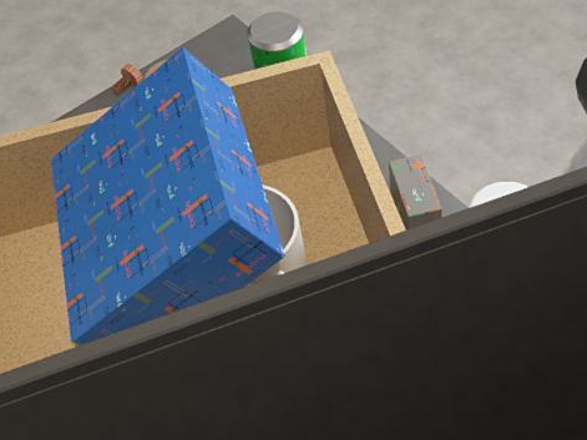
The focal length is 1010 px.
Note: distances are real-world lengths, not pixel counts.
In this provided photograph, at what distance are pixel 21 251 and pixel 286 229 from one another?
0.903 ft

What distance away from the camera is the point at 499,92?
2.296m

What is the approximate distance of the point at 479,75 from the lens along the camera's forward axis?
2.336m

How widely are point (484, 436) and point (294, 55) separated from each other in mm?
504

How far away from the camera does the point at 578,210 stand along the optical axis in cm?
41.4

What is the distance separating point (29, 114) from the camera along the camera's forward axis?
2.424 meters

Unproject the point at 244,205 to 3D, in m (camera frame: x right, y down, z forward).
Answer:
(-0.036, -0.011, 0.762)

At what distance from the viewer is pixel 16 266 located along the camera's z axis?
0.997m

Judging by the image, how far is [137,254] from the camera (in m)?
0.772

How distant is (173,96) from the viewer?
84.8 centimetres

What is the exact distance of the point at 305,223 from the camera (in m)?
0.986

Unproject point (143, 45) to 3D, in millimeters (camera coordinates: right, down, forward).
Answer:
(-362, -424, 2524)
